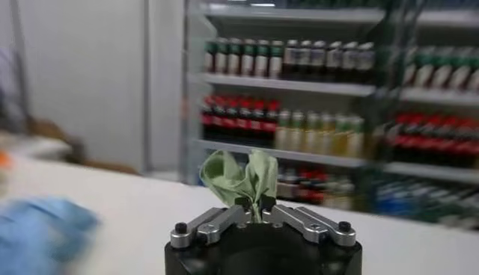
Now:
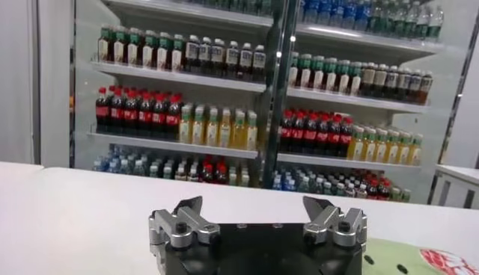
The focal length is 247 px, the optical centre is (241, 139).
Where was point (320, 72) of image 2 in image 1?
[444, 69]
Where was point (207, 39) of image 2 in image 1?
[308, 43]
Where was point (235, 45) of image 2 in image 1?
[339, 45]
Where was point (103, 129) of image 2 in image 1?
[208, 136]
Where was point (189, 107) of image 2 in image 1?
[287, 113]
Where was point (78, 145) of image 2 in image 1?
[187, 151]
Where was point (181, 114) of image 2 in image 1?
[279, 121]
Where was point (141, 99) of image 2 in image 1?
[241, 107]
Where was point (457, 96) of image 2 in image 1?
out of view
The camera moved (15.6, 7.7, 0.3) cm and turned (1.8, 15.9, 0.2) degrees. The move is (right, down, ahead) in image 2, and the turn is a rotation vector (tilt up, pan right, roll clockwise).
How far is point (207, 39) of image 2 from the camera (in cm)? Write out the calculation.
Match in image 1: (308, 43)
Lens distortion: small
With the camera's turn undone = (308, 43) rotated by (-1.8, -15.9, -0.2) degrees = (237, 55)
Disparity in x = 237 − 207 = 30 px
Pixels from centre = 237 − 241 = -4 px
Depth = (focal length × move right − pixels from centre × move ahead) / disparity = (247 × 15.6 − (-4) × 0.3) / 30 = (3853.2 − (-1.2)) / 30 = 3854.4 / 30 = 128.5 cm
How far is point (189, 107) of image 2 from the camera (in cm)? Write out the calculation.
Match in image 1: (287, 113)
Lens distortion: small
With the camera's turn undone = (287, 113) rotated by (-1.8, -15.9, -0.2) degrees = (218, 121)
Disparity in x = 218 − 189 = 29 px
Pixels from centre = 218 − 241 = -23 px
Depth = (focal length × move right − pixels from centre × move ahead) / disparity = (247 × 15.6 − (-23) × 0.3) / 29 = (3853.2 − (-6.9)) / 29 = 3860.1 / 29 = 133.1 cm
